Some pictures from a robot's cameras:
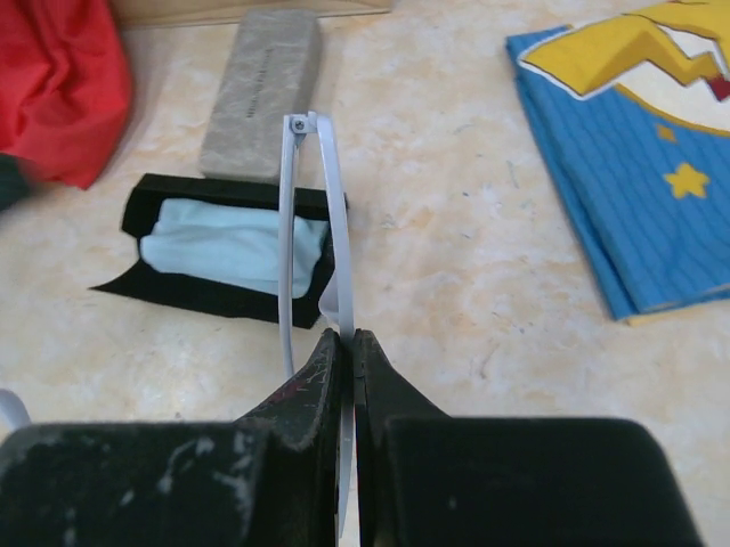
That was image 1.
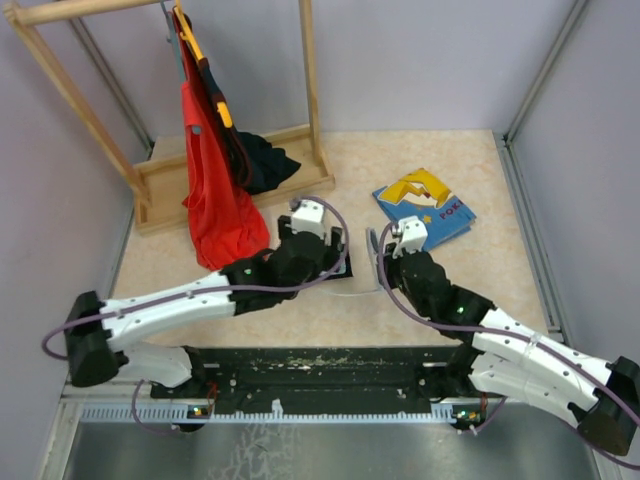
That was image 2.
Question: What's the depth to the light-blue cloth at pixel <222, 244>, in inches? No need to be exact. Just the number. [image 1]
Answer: 13

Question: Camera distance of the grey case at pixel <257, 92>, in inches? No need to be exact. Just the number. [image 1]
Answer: 14

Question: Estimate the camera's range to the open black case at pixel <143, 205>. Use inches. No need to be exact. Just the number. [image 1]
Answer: 13

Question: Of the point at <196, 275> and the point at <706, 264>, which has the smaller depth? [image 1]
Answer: point at <706, 264>

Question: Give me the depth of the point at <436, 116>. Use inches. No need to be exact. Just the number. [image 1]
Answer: 14

